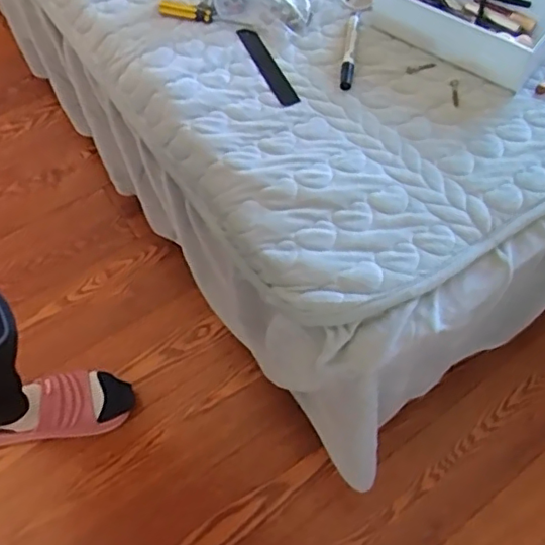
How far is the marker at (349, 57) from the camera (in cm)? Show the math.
Edge pixels: (355, 13), (344, 90)
Physical size across the view ~ 9.6 cm
Apparent size = sqrt((355 - 344)**2 + (90 - 13)**2) = 78 px
Focal length ~ 560 px
Depth = focal length * physical size / apparent size = 560 * 9.6 / 78 = 68.9 cm
